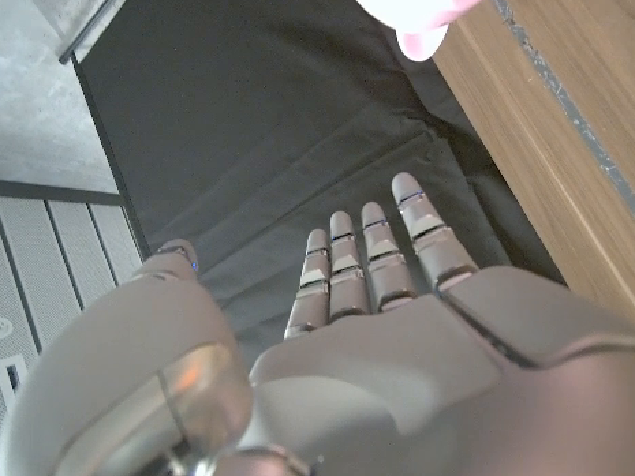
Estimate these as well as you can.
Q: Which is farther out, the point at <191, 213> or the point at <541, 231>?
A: The point at <191, 213>
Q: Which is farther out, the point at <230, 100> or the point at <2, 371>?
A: The point at <2, 371>
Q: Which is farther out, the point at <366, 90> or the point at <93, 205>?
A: The point at <93, 205>
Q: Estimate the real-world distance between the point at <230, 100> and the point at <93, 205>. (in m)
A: Approximately 1.282 m
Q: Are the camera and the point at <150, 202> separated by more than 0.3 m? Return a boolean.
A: True
